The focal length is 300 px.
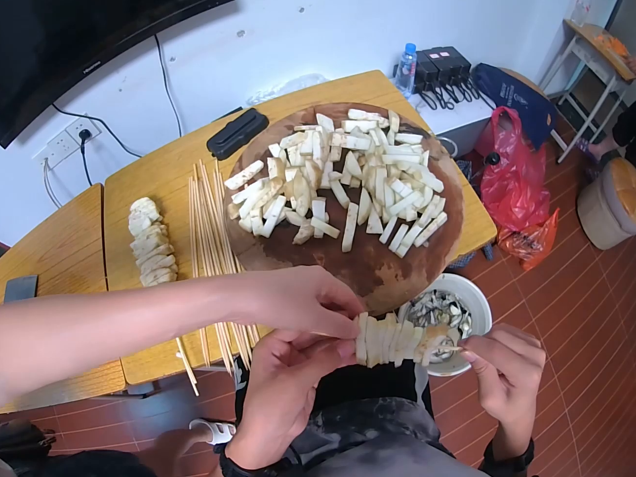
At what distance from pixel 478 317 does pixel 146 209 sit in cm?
107.6

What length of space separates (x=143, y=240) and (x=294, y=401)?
0.312 meters

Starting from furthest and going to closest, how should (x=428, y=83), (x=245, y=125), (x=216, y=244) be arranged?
1. (x=428, y=83)
2. (x=245, y=125)
3. (x=216, y=244)

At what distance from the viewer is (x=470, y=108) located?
0.948 metres

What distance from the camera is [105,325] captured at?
0.576ft

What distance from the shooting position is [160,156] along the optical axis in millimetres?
487

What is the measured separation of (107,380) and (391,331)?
429 millimetres

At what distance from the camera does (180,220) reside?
43.2 cm

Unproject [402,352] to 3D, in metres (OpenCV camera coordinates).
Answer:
(0.080, 0.108, 0.263)

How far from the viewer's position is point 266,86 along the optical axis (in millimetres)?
829

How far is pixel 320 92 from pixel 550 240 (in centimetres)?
120.2

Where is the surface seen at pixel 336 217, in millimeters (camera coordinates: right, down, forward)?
(23, -25, 369)

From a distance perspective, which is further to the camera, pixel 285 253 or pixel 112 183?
pixel 112 183

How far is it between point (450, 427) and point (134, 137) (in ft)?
4.741

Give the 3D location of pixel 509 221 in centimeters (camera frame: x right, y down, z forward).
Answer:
(78.4, -7.0, 105.0)

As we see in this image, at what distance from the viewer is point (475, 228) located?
391 millimetres

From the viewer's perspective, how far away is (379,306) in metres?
0.328

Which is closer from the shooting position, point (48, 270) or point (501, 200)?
point (48, 270)

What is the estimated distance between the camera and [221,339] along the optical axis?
36.0 cm

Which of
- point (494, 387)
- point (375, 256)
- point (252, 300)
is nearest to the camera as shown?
point (252, 300)

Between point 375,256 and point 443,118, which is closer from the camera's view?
point 375,256

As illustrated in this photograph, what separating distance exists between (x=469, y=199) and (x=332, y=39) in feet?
2.269

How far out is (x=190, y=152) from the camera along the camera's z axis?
47.9 centimetres
